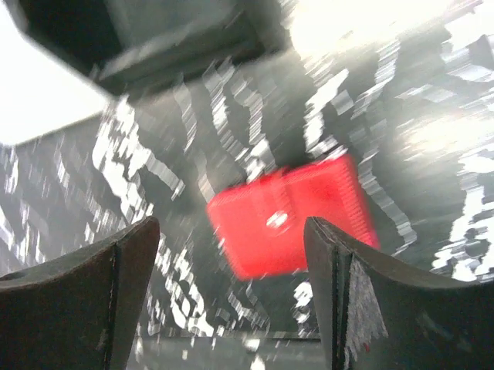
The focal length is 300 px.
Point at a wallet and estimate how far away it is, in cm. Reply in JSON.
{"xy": [258, 216], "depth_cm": 21.4}
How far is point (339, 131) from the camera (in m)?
0.197
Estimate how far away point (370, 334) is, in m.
0.075
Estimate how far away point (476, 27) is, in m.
0.155
